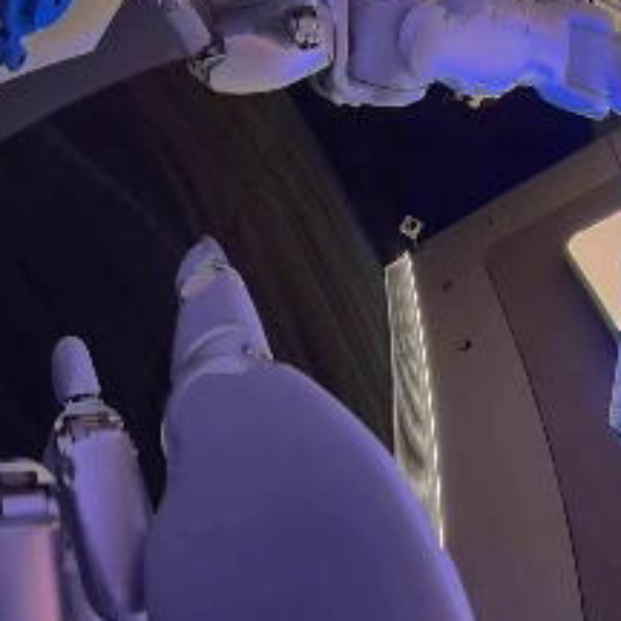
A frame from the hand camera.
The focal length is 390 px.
Tell me: pixel 418,461 or pixel 363,182, which is nearer the camera? Answer: Pixel 418,461.
From the camera, how far is pixel 401,366 (m)? Answer: ~2.49 m.
Work out how far pixel 372,406 is from the camera's viewpoint. [m] Answer: ~1.87 m.
Pixel 87,47 or pixel 513,309, which one's closer? Answer: Pixel 87,47.
How far does pixel 346,145 lie from the point of view of this shot (m)? Answer: ~2.65 m.
how far between pixel 418,461 and pixel 513,309
[m] Answer: ~0.97 m.
What is the distance between pixel 401,366 and pixel 87,47, measured point to point (m)? Answer: ~2.36 m.
